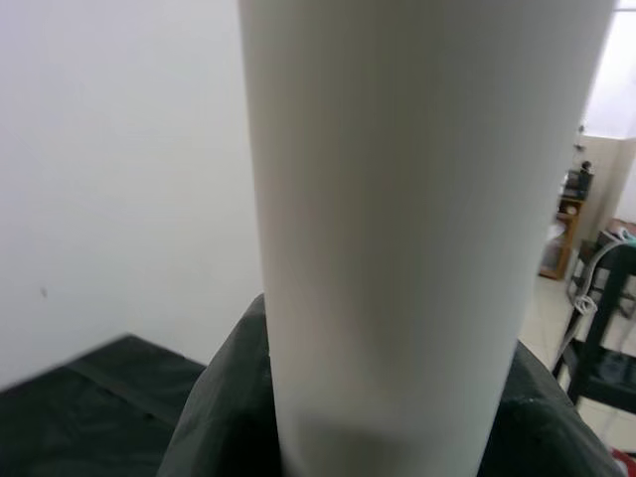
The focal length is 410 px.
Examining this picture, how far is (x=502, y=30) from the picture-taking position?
0.041 m

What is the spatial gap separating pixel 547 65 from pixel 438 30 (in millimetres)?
13

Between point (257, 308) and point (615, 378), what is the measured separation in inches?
41.91

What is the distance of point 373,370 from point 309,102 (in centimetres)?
3.7

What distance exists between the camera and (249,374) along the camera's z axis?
6.4cm

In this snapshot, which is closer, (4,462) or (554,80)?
(554,80)

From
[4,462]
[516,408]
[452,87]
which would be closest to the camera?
[452,87]

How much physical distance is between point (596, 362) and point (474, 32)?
3.418 feet

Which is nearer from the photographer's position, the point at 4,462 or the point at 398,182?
the point at 398,182

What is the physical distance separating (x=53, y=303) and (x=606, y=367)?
3.498ft

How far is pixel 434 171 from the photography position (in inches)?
1.83

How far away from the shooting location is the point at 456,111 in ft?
0.145

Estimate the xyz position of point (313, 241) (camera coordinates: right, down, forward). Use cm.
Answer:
(-0.1, 0.1, 5.4)

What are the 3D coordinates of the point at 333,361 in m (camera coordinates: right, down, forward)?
(0.001, 0.018, 0.058)

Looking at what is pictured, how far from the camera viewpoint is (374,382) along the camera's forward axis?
0.058m

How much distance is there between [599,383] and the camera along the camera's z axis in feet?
2.843

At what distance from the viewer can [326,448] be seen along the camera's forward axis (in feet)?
0.198

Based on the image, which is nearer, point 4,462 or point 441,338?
point 441,338

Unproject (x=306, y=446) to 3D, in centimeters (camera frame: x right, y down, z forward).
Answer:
(-0.3, 3.2, 6.1)

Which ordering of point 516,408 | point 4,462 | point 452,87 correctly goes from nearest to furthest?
point 452,87, point 516,408, point 4,462

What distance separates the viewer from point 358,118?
46 millimetres

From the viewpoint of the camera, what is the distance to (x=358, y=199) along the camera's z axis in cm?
4.9

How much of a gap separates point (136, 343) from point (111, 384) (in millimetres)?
97
